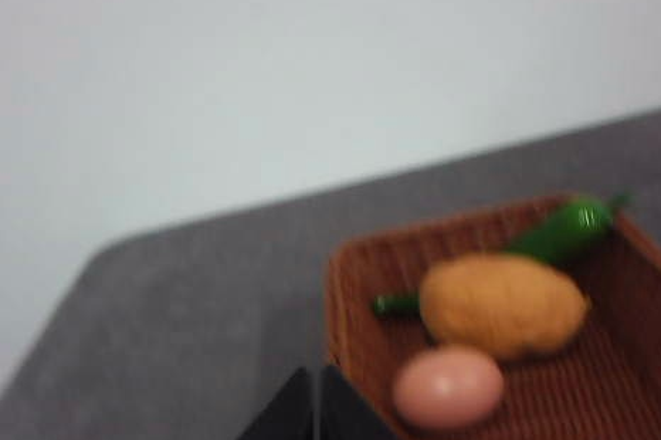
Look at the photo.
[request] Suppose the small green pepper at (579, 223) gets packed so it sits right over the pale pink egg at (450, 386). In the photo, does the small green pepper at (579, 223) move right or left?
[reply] left
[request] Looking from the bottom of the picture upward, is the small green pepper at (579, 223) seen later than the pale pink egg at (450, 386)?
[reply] yes
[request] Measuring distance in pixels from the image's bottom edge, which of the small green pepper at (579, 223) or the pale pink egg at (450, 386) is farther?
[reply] the small green pepper
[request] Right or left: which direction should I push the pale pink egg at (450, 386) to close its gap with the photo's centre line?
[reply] left
